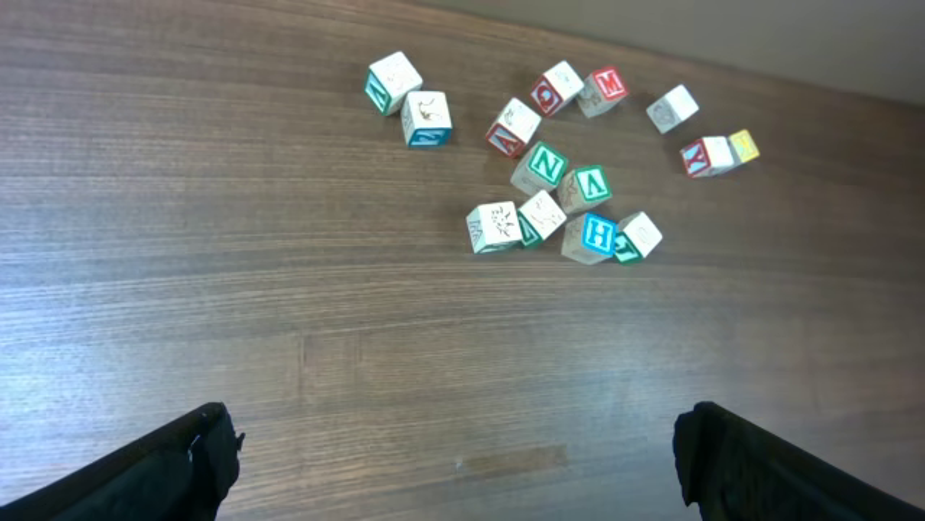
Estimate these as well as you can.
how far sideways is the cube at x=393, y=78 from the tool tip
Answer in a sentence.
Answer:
Relative to the jaws, the side-to-side position of the cube at x=393, y=78 is 0.051 m to the left.
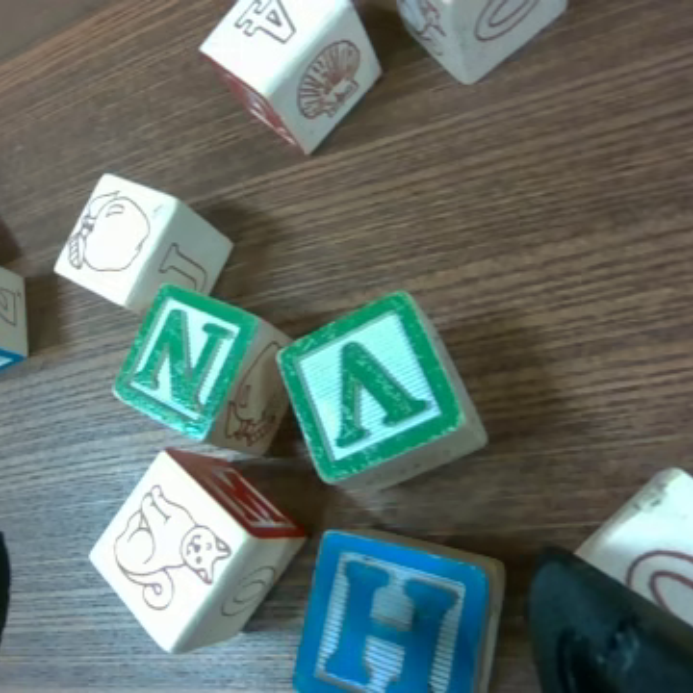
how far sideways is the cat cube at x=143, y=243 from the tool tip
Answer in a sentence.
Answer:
Relative to the jaws, the side-to-side position of the cat cube at x=143, y=243 is 0.031 m to the left.
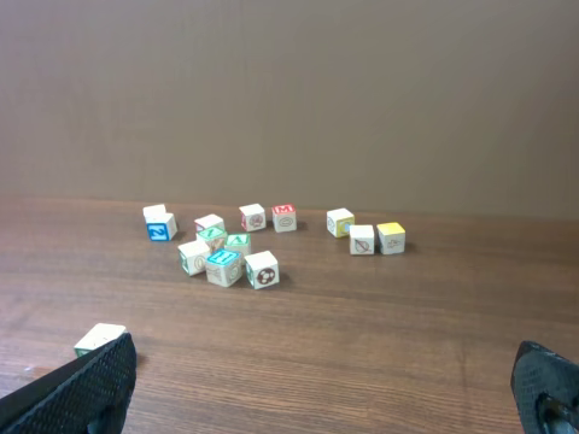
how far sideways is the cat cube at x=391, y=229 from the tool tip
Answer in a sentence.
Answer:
Relative to the jaws, the side-to-side position of the cat cube at x=391, y=229 is 0.084 m to the right.
